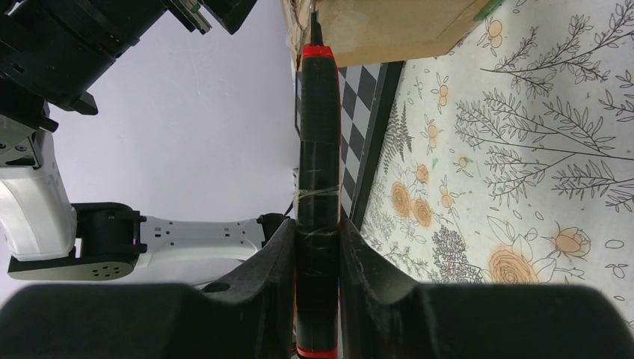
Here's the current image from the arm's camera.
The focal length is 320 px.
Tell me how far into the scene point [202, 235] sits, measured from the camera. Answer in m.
~0.518m
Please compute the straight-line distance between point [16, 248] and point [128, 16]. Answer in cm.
~31.2cm
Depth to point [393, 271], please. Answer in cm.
~8.3cm
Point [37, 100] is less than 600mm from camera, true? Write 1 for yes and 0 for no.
1
